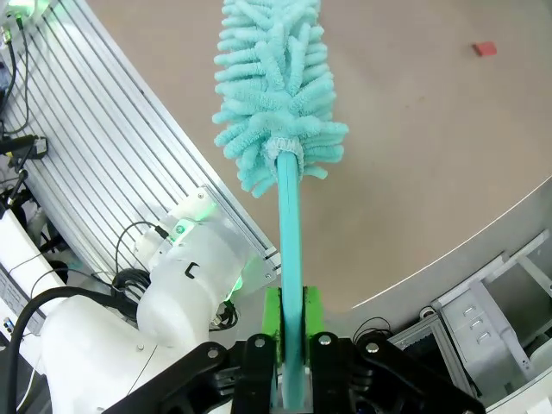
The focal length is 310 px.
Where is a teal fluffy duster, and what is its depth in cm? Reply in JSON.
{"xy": [274, 86], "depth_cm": 14.7}
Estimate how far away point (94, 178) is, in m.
0.603
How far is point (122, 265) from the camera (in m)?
0.679
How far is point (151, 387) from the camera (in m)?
0.080
